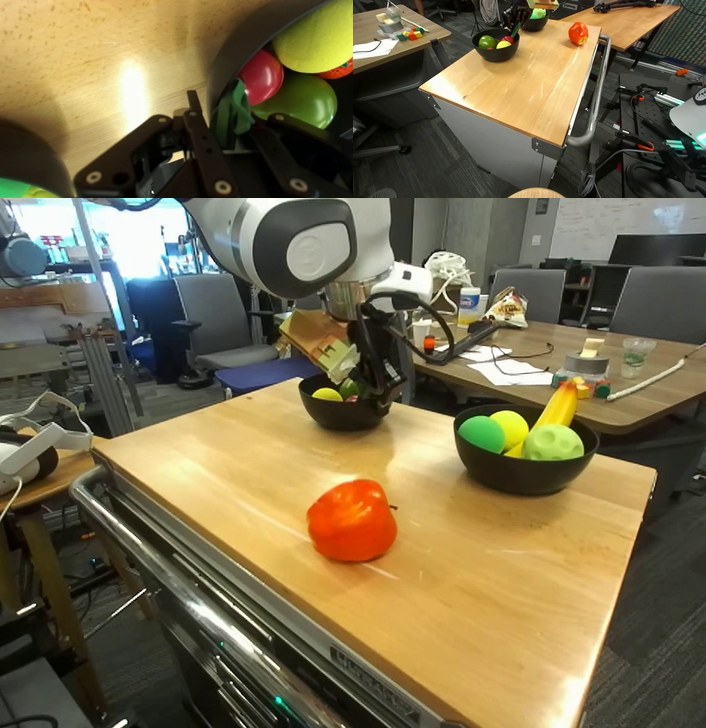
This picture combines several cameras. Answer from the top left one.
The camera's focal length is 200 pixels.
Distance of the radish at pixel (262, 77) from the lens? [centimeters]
15.9 centimeters.
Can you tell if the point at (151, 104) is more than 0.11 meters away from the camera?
Yes.
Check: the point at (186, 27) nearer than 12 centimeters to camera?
No.
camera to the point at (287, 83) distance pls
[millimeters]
182 millimeters.
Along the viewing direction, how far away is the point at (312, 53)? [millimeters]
144 millimeters.
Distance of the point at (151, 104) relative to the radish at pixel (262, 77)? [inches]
4.3 inches.
